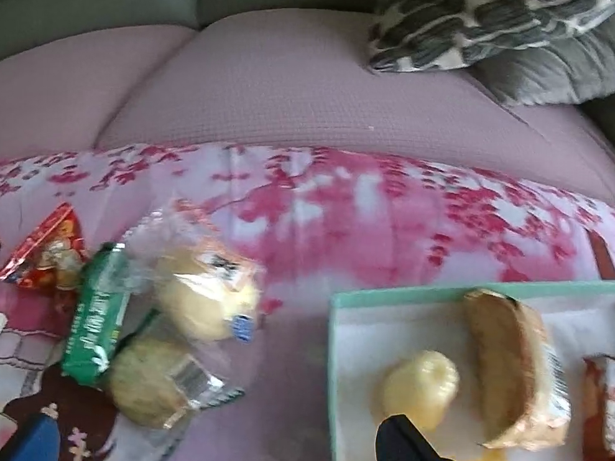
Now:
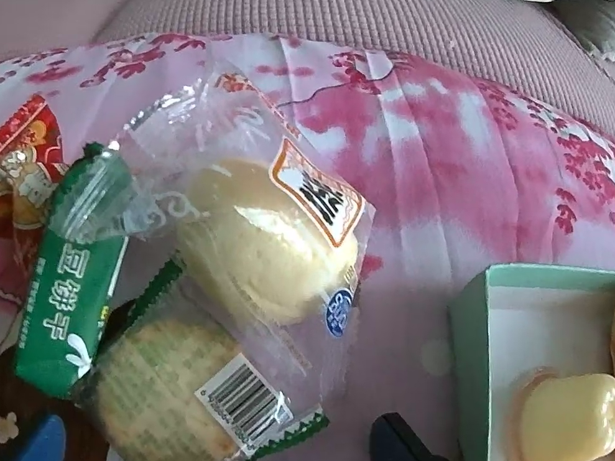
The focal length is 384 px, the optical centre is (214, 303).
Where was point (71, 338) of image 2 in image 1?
[96, 348]
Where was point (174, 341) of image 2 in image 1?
[153, 349]
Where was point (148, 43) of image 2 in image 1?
[137, 154]
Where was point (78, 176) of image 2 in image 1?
[101, 261]
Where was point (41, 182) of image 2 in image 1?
[75, 261]
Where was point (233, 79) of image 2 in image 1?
[181, 202]
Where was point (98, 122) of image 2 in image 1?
[105, 217]
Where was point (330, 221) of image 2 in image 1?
[230, 279]
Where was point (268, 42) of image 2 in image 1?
[223, 151]
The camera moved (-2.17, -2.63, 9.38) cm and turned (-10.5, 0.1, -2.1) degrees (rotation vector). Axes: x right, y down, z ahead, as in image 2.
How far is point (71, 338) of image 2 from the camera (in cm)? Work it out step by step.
Match in image 1: (96, 348)
Lens distortion: too large to triangulate
Estimated depth ≈ 11.1 cm
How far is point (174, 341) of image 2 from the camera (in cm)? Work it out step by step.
Match in image 1: (153, 349)
Lens distortion: small
Without the rotation = (153, 349) rotated by (10.5, -0.1, 2.1) degrees = (152, 276)
Parallax in y = 276 − 341 = -65 px
Pixels from centre = 276 − 303 = -27 px
Depth = (focal length × move down − pixels from centre × move ahead) ÷ parallax = (384 × (-2.63) − (-27) × 9.38) ÷ (-65) = (-1009.92 − (-253.26)) ÷ (-65) = -756.66 ÷ (-65) = 11.6 cm
